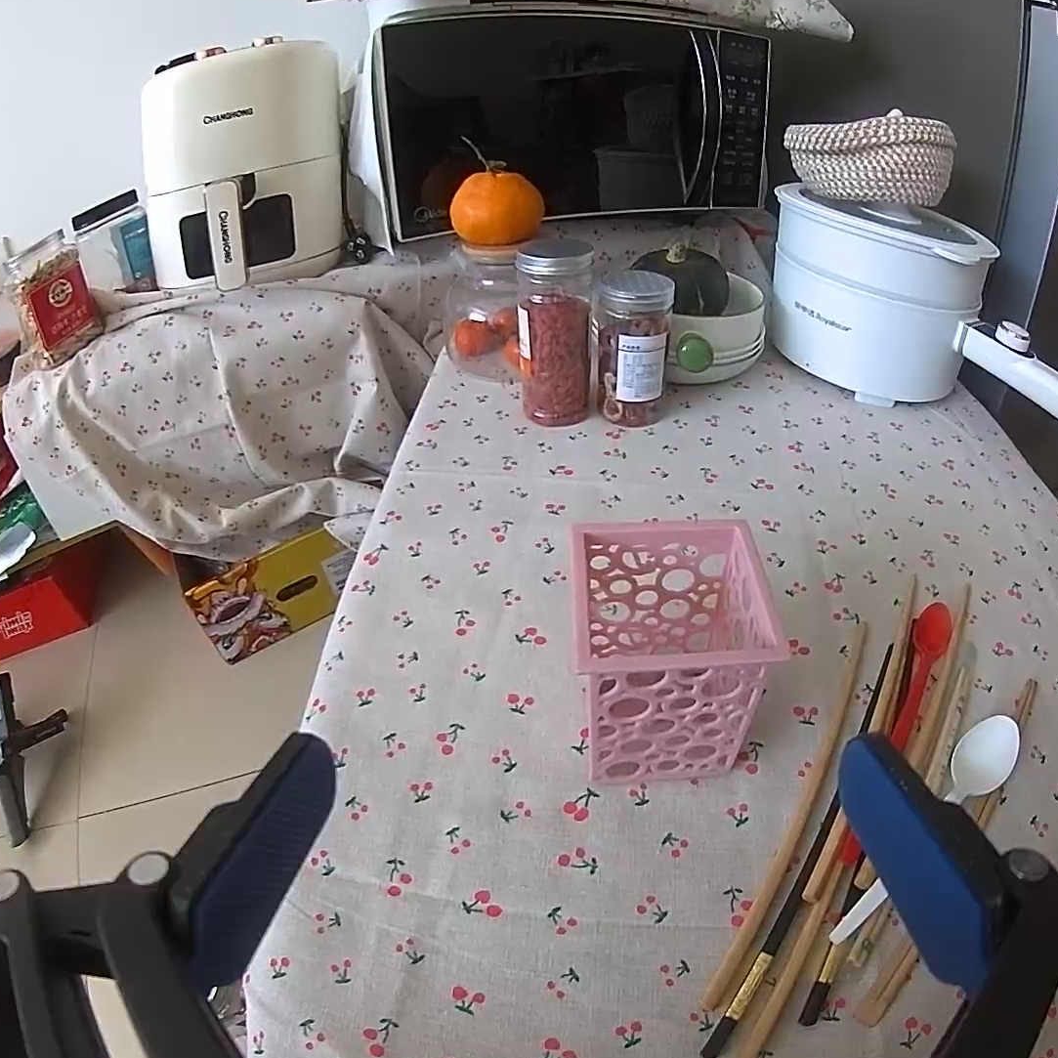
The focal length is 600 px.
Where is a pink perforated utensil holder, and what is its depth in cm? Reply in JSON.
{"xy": [678, 636], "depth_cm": 29.6}
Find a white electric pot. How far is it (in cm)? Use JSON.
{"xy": [873, 310], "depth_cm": 45.1}
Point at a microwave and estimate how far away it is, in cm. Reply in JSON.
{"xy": [618, 106], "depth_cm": 50.0}
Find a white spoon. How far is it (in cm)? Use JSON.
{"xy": [988, 750], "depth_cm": 25.6}
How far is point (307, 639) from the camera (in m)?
0.724
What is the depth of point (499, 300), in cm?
49.1
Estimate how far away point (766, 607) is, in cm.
21.8
